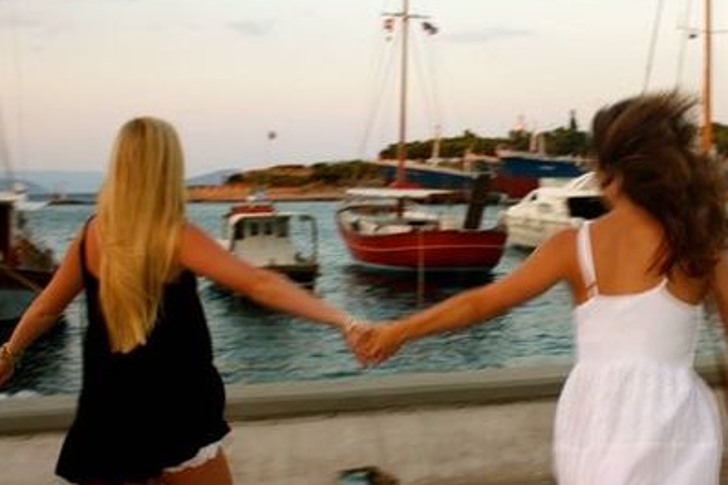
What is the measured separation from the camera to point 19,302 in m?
36.8

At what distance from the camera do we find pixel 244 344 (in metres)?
33.9

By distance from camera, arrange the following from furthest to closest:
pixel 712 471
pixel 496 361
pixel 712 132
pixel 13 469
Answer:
1. pixel 712 132
2. pixel 496 361
3. pixel 13 469
4. pixel 712 471

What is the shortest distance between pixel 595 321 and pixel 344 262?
5653cm

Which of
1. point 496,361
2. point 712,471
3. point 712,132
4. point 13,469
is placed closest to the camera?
point 712,471

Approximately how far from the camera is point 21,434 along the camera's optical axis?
5.08 meters

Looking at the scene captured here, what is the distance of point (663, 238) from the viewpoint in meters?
2.57

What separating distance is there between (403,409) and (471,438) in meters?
0.37

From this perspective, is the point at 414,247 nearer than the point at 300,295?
No

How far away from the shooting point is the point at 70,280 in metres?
3.28

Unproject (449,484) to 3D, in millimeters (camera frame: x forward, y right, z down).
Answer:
(5443, 400, 1136)

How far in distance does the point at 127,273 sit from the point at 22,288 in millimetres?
35040

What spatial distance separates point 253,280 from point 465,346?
92.7ft

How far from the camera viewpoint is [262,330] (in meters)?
36.6

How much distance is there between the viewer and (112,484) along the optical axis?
3117 mm

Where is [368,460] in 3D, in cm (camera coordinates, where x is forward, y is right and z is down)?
(538, 2, 100)

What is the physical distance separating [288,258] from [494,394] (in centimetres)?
3838

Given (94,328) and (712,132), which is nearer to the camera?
(94,328)

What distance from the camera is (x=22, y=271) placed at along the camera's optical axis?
1446 inches

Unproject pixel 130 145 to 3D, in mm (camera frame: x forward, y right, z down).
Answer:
(3034, -590, -247)

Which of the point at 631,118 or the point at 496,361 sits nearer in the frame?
the point at 631,118

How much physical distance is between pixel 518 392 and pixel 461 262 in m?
39.7

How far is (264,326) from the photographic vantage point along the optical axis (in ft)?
123
